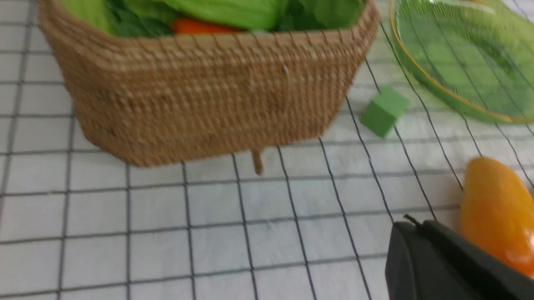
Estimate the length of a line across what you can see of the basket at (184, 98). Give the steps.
Real size ~ 24.6 cm
Opposite edges: (65, 87), (349, 87)
Apparent size = 349 - 65 = 284 px
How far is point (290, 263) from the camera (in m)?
0.333
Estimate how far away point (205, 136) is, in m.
0.340
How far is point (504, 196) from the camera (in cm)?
34.8
